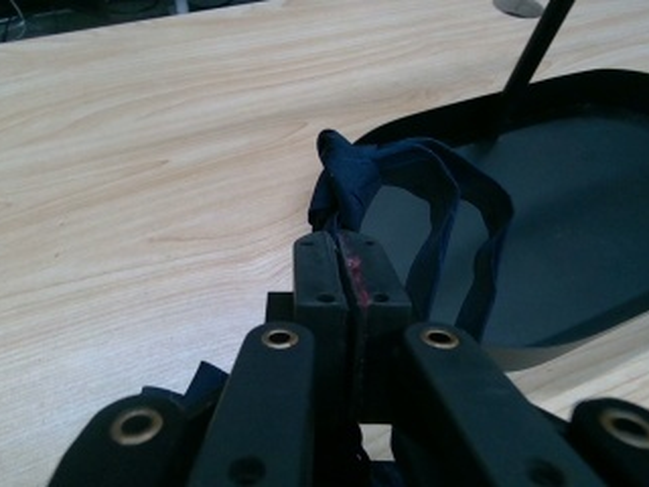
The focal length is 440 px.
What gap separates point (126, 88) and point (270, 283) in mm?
193

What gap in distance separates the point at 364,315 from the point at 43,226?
0.222m

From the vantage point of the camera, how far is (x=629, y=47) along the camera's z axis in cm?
41.4

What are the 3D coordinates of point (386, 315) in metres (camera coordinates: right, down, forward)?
(0.011, 0.013, 0.080)

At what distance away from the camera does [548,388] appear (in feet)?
0.695

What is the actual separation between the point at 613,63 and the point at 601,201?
0.182 meters

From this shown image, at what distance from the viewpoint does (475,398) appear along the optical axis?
6.0cm

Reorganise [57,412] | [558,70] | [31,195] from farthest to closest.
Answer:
[558,70] > [31,195] > [57,412]

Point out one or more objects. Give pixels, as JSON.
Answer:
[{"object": "strap", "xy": [426, 169]}]

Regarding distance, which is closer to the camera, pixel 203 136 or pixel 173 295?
pixel 173 295

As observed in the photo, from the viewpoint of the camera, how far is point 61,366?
18.8cm

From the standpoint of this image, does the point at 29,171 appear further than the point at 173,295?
Yes

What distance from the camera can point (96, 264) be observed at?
0.220 metres

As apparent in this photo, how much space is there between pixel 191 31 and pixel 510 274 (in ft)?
1.012

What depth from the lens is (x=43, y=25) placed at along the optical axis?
1.394 meters

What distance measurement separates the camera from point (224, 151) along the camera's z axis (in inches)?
11.04

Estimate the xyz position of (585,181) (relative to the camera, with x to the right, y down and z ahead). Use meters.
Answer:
(0.167, -0.040, 0.296)

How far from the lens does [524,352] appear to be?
192 millimetres
